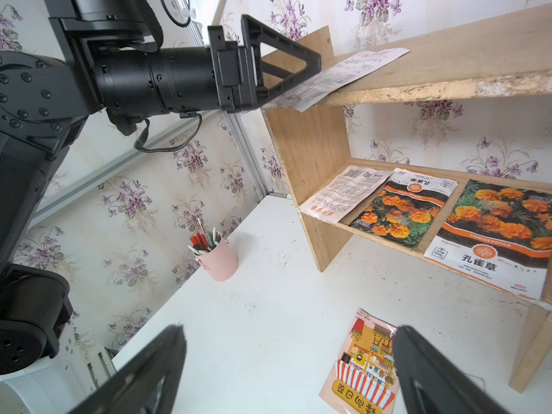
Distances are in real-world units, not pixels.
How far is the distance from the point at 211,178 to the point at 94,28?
0.685 metres

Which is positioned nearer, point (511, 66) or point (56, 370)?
point (511, 66)

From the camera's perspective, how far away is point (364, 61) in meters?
0.331

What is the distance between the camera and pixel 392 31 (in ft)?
1.542

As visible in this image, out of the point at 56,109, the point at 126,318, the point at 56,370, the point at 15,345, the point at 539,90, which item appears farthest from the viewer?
the point at 126,318

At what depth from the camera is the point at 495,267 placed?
0.267 meters

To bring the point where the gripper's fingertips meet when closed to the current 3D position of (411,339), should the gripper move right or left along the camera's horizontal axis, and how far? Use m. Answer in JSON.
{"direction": "right", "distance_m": 0.046}

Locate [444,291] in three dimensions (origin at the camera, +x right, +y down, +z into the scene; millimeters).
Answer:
(355, 164, 475)

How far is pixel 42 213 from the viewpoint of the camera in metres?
0.540

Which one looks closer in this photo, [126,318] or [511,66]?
[511,66]

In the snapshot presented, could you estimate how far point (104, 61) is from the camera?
0.211 meters

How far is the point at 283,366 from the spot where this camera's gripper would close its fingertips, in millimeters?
465

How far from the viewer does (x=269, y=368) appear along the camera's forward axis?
48.9 cm

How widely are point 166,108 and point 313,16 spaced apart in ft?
1.576

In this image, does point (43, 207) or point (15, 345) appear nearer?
point (15, 345)

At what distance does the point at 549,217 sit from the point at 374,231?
0.213 meters

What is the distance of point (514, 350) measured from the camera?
1.208 feet

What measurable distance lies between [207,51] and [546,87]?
274mm

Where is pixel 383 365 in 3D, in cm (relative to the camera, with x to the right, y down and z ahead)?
(19.8, 27.0, 41.8)

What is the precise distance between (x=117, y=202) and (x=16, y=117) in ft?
1.743

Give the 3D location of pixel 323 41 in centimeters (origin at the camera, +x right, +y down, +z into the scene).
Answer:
(9.3, -29.8, 44.3)

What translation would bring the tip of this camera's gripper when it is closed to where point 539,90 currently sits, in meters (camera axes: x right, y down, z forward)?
(0.180, -0.126, 0.059)

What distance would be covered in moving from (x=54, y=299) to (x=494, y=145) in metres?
0.794

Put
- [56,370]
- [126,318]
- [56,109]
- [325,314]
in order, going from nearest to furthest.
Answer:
[56,109] < [56,370] < [325,314] < [126,318]

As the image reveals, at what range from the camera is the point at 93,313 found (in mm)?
667

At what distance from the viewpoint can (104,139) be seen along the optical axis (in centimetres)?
62.6

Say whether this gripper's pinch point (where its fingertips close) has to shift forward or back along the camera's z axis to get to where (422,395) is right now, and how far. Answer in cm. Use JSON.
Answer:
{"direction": "back", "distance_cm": 1.7}
